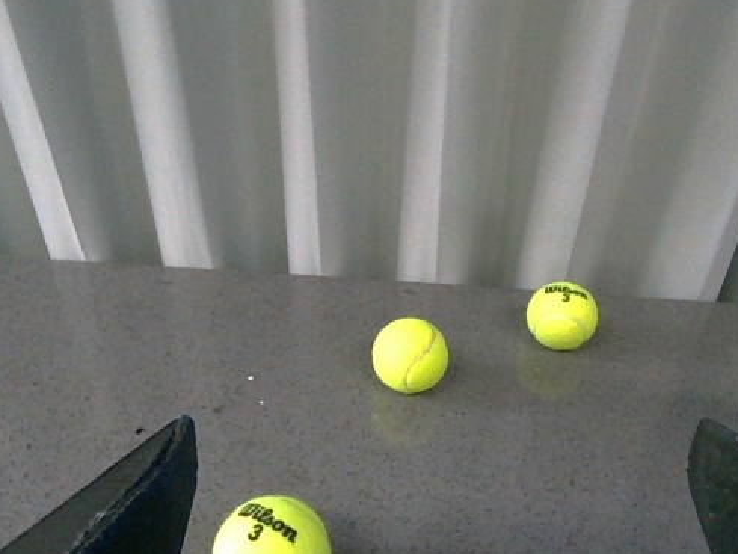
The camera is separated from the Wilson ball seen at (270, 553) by 31.3 centimeters.
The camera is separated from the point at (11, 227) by 76.4 centimeters.
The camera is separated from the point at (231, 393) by 52.3 centimeters.
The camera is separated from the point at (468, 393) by 53.5 centimeters.
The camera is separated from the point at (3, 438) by 46.5 centimeters.
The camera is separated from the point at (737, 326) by 65.5 centimeters.
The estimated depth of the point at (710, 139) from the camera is 62.4 centimeters.
